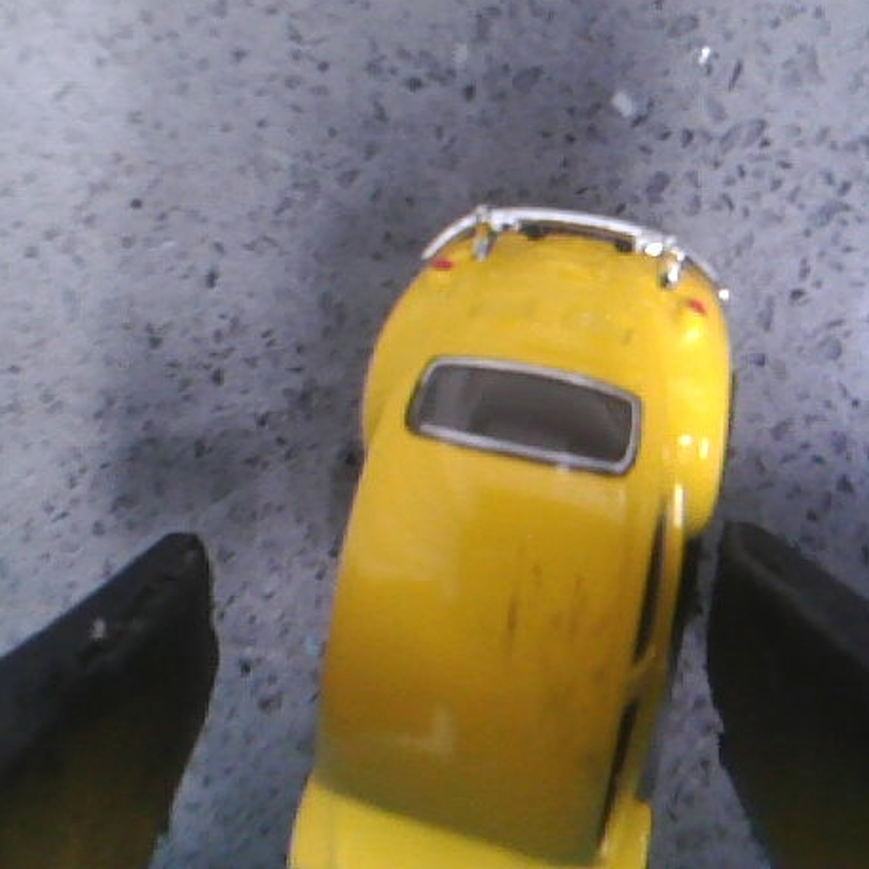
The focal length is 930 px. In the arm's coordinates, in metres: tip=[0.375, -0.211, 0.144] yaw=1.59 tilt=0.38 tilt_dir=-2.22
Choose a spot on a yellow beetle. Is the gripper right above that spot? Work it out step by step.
Yellow beetle: at (547, 399)
Spot straight below the gripper: (449, 641)
Error right in the picture ≈ 0.013 m
Error up in the picture ≈ 0.033 m
Picture right, in the arm's axes = (cos(yaw), sin(yaw)) = (cos(1.59), sin(1.59)) = (-0.019, 1.000)
Picture up, in the arm's axes = (-sin(yaw), cos(yaw)) = (-1.000, -0.019)
Move = error right * picture right + error up * picture up = 0.013 * (-0.019, 1.000) + 0.033 * (-1.000, -0.019) = (-0.033, 0.012) m
Target = tip + move = (0.375, -0.211) + (-0.033, 0.012) = (0.342, -0.199) m
Length of the move = sqrt((-0.033)^2 + 0.012^2) = 0.035 m
Lined up (within 0.02 m)? 0.035 >= 0.02, so no
